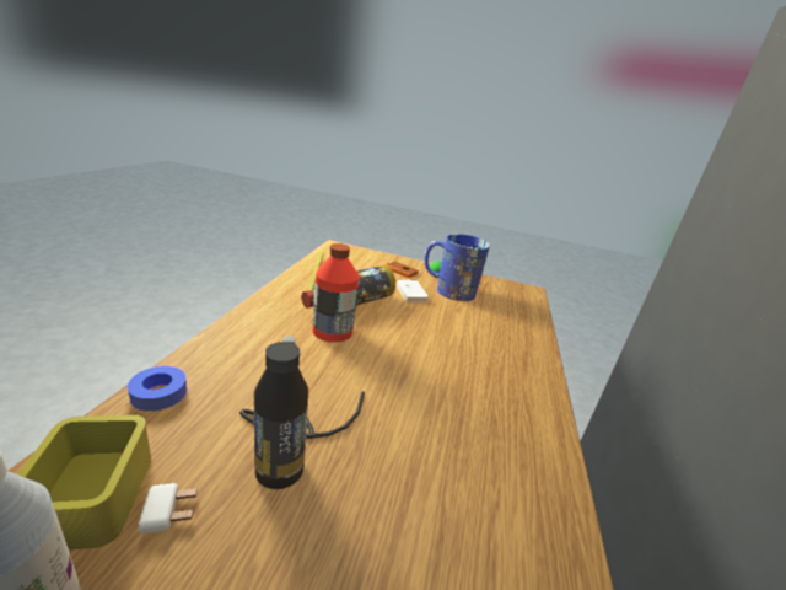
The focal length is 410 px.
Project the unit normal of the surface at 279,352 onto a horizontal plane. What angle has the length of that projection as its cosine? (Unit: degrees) 90
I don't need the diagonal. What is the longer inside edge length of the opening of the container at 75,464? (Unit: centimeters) 8.6
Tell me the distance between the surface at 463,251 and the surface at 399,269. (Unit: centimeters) 18.1
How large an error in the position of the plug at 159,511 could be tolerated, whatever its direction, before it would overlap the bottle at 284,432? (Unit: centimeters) 5.3
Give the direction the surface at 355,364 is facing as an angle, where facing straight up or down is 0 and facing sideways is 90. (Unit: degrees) 0
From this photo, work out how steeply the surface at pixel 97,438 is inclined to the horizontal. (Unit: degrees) 90
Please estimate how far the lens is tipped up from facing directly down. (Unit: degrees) 64
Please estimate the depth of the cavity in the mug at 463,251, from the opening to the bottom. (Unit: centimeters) 11.0
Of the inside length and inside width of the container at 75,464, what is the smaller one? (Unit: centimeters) 6.3
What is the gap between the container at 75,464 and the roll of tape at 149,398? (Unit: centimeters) 5.9
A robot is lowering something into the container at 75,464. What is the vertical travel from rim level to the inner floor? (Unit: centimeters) 4.3
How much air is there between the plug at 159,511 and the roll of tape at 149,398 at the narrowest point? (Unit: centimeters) 11.4
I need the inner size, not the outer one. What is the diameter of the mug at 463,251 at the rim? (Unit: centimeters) 8.6
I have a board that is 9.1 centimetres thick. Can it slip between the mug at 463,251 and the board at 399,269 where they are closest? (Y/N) N.
